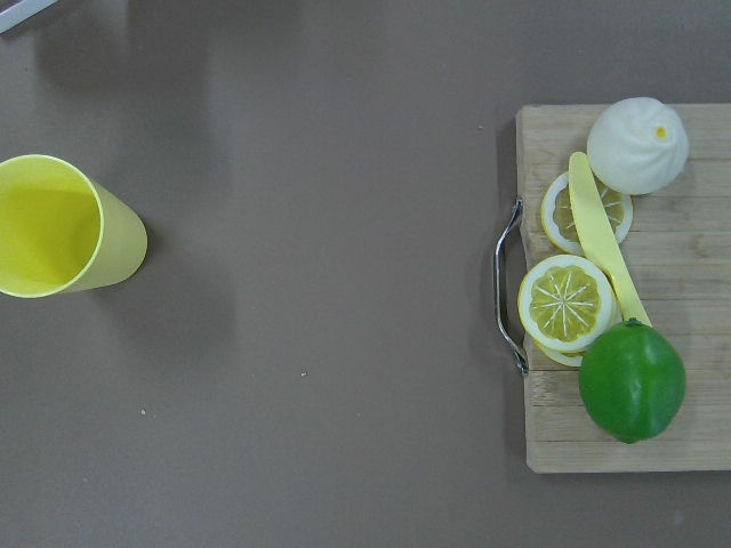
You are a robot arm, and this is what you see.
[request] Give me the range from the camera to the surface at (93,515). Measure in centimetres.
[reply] 34.9 cm
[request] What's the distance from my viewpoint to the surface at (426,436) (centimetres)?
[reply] 35.2 cm
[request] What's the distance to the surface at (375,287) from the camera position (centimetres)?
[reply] 35.9 cm
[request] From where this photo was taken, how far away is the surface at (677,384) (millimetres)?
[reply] 295 mm
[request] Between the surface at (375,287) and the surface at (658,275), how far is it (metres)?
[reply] 0.184 m
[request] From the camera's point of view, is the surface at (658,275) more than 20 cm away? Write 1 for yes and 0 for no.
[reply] 1
